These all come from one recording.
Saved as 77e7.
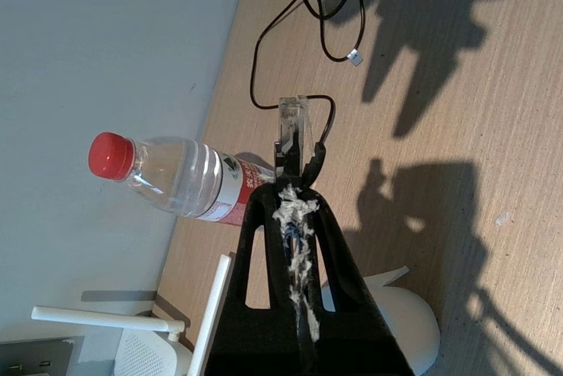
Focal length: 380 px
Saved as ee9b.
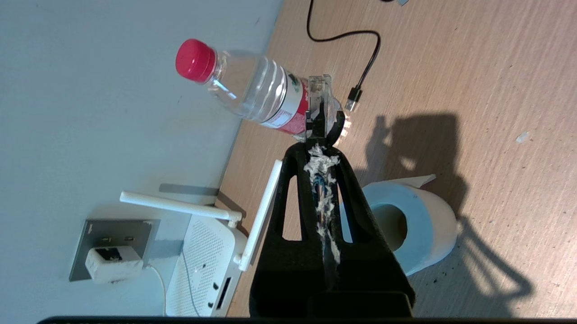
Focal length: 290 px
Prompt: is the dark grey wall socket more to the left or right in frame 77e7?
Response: Left.

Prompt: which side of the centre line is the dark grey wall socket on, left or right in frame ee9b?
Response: Left.

